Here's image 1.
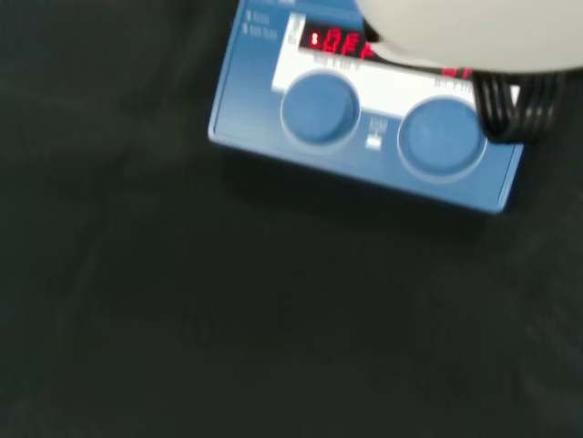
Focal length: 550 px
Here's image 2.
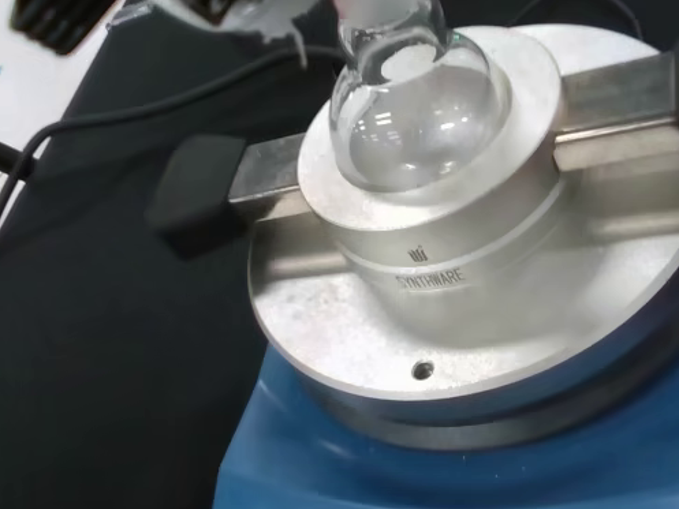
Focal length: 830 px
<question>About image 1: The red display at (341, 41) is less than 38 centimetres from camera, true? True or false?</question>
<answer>True.</answer>
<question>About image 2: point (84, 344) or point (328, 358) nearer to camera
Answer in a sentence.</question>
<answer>Of point (84, 344) and point (328, 358), nearest the camera position is point (328, 358).</answer>
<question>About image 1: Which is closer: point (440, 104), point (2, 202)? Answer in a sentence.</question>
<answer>Of point (440, 104) and point (2, 202), the camera is closer to point (440, 104).</answer>
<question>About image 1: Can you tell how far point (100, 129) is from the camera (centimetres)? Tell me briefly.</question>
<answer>Looking through the camera, point (100, 129) is about 33.8 centimetres away.</answer>
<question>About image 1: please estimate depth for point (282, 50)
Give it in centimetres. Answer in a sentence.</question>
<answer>Relative to the camera, point (282, 50) sits at a depth of 29.8 centimetres.</answer>
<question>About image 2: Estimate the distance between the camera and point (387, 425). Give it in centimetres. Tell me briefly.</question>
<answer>The photo places point (387, 425) at a depth of 24.1 centimetres.</answer>
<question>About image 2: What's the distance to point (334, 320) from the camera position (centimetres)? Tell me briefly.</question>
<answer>The camera is separated from point (334, 320) by 24.7 centimetres.</answer>
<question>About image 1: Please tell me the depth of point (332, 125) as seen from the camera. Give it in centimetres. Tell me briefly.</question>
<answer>Along the camera's viewing axis, point (332, 125) is 28.6 centimetres out.</answer>
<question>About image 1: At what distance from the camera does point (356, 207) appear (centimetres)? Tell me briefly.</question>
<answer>Point (356, 207) is at a depth of 30.4 centimetres.</answer>
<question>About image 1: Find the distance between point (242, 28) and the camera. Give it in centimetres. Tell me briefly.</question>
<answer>The range from the camera to point (242, 28) is 30.4 centimetres.</answer>
